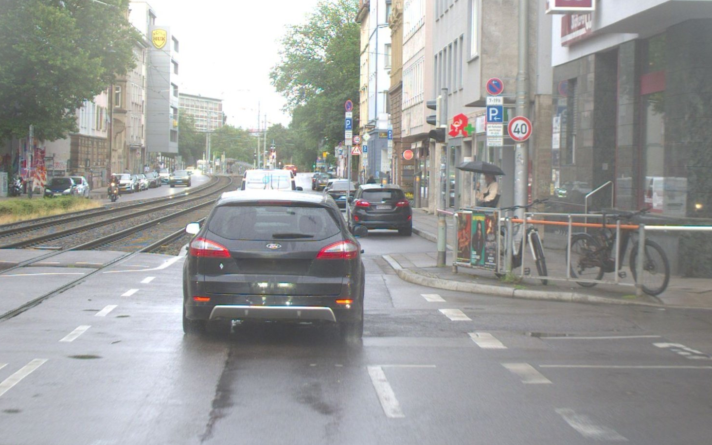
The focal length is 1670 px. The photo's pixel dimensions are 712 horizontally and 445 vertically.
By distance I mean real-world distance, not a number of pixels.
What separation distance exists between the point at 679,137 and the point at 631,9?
11.6ft

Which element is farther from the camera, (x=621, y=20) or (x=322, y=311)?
(x=621, y=20)

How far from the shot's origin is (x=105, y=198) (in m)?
73.6

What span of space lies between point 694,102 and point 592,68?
8.74 m

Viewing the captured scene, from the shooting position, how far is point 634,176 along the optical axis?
30.5 m

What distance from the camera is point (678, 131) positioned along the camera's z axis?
93.8ft

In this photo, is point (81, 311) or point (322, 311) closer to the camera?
point (322, 311)

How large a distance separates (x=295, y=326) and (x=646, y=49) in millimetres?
14013

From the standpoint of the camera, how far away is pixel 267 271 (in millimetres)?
15405

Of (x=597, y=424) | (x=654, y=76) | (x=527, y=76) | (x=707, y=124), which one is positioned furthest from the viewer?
(x=527, y=76)

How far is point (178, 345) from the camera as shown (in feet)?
50.9

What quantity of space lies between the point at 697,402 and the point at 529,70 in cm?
2840

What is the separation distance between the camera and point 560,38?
130 ft

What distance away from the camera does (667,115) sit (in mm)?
28450

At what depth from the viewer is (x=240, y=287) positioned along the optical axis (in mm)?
15401

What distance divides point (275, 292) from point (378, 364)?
1324 millimetres

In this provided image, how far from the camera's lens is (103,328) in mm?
17435

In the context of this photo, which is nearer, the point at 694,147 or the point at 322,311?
the point at 322,311

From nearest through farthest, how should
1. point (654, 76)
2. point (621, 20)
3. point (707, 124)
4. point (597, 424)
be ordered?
1. point (597, 424)
2. point (707, 124)
3. point (621, 20)
4. point (654, 76)

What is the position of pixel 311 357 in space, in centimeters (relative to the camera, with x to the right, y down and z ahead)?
(-42, 125, 1565)

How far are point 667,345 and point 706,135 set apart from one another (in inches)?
335

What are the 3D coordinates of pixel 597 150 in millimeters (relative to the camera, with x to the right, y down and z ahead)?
(4801, -1430, 33247)

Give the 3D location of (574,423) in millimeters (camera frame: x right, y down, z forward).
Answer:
(1455, 1336, 11165)
